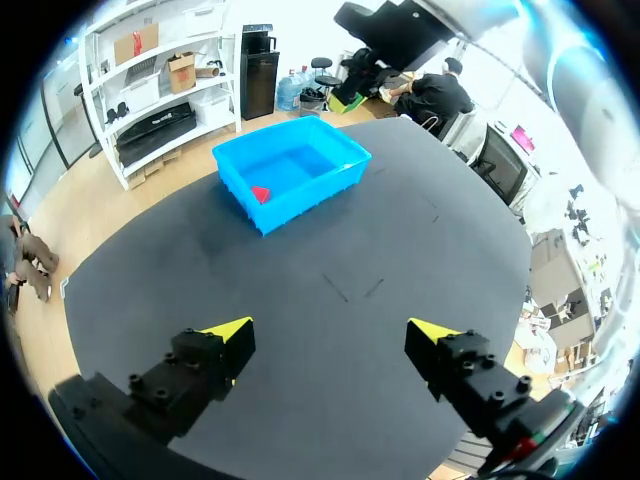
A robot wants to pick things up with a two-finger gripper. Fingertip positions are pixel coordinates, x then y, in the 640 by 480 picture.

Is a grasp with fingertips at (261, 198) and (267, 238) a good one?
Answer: No

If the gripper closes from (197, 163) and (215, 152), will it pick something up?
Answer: No

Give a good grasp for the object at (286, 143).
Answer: [[232, 207], [255, 193]]

